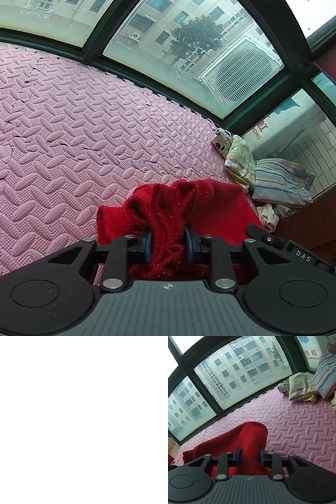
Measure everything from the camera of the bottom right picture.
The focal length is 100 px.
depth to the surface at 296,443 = 21.4 cm
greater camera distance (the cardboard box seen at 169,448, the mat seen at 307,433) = The cardboard box
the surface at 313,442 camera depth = 18.6 cm
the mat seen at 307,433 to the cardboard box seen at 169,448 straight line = 99.9 cm
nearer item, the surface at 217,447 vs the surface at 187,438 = The surface at 217,447
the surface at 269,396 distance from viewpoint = 49.9 cm
